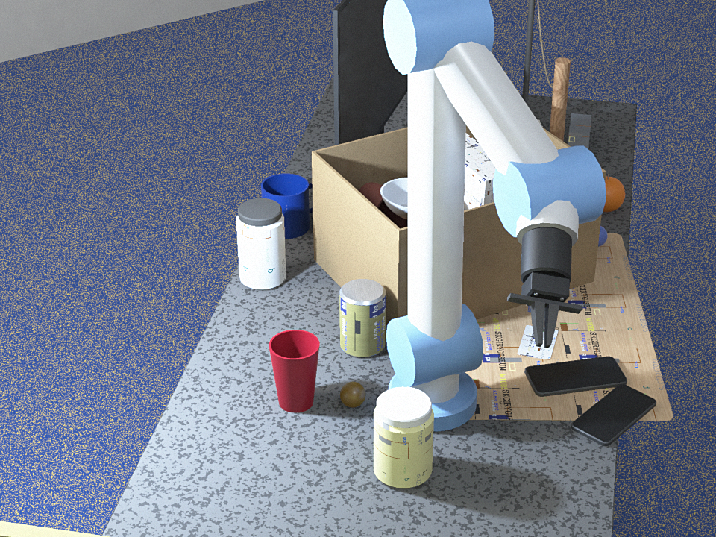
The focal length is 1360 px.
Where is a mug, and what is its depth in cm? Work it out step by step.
Pixel: (290, 201)
Edges: (286, 174), (288, 239)
Size in the image = √((288 − 286)² + (239 − 174)²) = 65 px
Actual size ≈ 12.6 cm
Depth = focal length × actual size ÷ size in the image = 1360 × 12.6 ÷ 65 = 263.6 cm
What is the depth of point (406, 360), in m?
2.000
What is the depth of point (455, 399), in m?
2.055
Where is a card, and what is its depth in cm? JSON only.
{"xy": [530, 347], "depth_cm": 222.3}
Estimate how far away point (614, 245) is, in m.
2.490
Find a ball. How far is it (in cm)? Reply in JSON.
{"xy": [353, 394], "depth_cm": 207.1}
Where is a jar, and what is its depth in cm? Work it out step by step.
Pixel: (261, 244)
Edges: (259, 198), (263, 289)
Size in the image = √((263 − 259)² + (289 − 198)²) = 91 px
Actual size ≈ 15.8 cm
Depth = focal length × actual size ÷ size in the image = 1360 × 15.8 ÷ 91 = 236.1 cm
